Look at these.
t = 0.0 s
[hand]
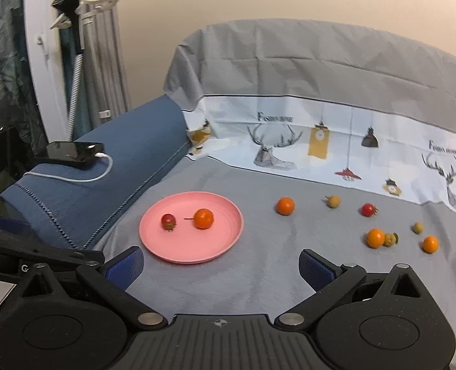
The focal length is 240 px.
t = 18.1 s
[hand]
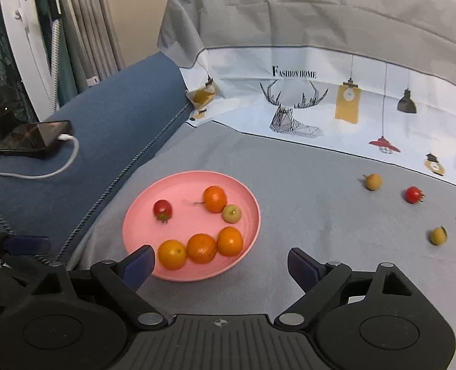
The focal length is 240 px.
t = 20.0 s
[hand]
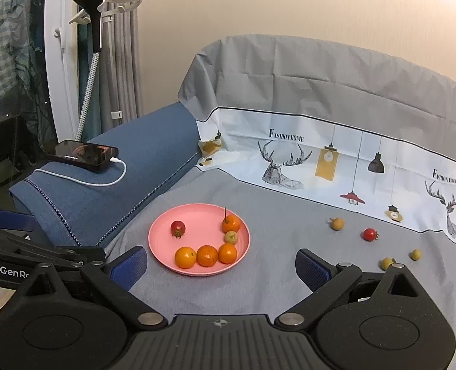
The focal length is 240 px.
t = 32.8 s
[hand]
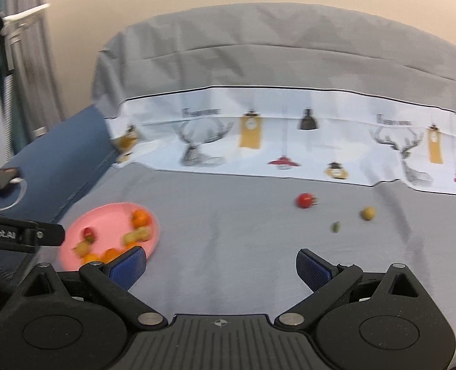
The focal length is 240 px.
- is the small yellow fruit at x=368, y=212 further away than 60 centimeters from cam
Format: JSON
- {"answer": false}
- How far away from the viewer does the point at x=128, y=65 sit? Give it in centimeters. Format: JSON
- {"answer_cm": 64.9}
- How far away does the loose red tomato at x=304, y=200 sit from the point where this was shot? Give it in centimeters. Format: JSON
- {"answer_cm": 46.5}
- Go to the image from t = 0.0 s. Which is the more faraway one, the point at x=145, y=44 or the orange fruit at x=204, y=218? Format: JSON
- {"answer": "point at x=145, y=44"}
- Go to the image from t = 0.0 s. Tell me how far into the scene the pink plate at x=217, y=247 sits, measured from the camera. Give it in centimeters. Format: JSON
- {"answer_cm": 42.2}
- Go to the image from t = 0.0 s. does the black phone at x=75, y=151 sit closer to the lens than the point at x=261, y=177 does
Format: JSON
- {"answer": true}
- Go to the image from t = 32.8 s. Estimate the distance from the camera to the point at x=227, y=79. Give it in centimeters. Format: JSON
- {"answer_cm": 64.6}
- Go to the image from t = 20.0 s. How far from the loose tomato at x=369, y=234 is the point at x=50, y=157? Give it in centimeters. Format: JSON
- {"answer_cm": 72.3}
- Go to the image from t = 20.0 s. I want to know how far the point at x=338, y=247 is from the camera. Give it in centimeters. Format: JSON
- {"answer_cm": 47.6}
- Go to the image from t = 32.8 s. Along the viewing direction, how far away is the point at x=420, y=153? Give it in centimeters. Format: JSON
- {"answer_cm": 55.1}
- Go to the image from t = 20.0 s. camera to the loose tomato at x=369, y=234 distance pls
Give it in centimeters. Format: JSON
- {"answer_cm": 48.0}
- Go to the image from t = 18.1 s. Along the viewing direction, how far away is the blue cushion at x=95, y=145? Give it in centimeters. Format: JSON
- {"answer_cm": 34.1}
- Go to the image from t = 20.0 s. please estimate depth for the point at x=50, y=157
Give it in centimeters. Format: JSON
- {"answer_cm": 39.5}
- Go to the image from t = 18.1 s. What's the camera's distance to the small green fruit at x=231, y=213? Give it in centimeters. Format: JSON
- {"answer_cm": 34.0}
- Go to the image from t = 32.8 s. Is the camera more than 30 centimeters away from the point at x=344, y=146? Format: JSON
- {"answer": true}
